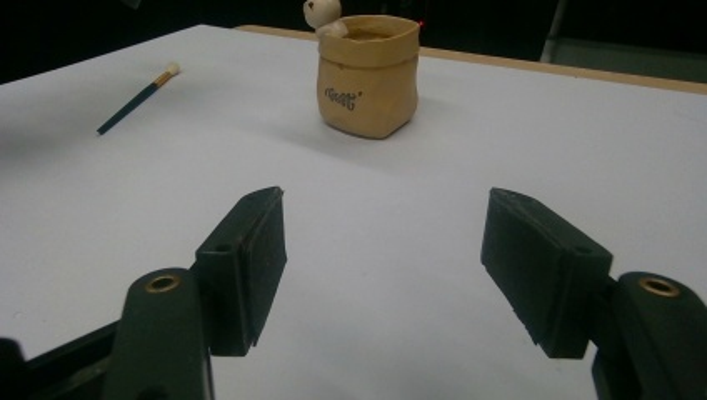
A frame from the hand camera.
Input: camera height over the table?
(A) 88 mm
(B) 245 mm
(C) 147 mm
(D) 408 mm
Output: C
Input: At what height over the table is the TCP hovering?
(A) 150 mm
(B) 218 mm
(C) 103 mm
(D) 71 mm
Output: D
